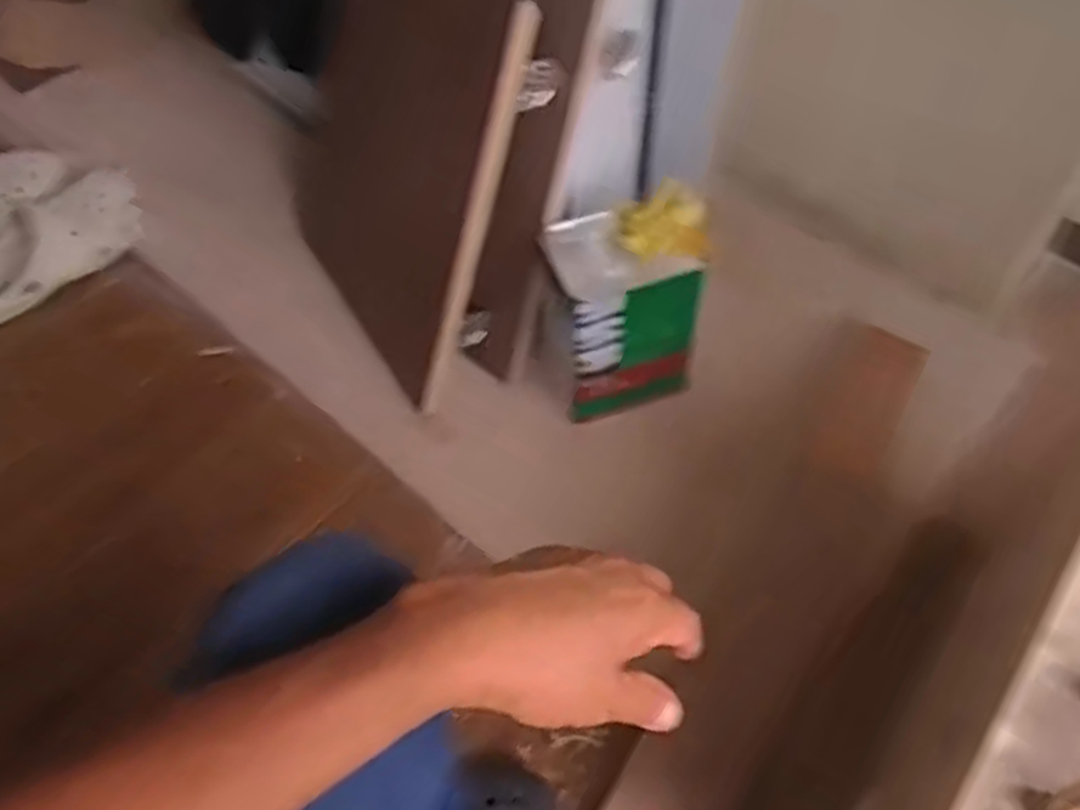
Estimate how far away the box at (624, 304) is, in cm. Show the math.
Edge pixels: (599, 212), (599, 419)
True size: about 22.9 cm
Apparent size = 419 - 212 = 207 px
Focal length: about 940 px
Depth = focal length * true size / apparent size = 940 * 22.9 / 207 = 104.0 cm
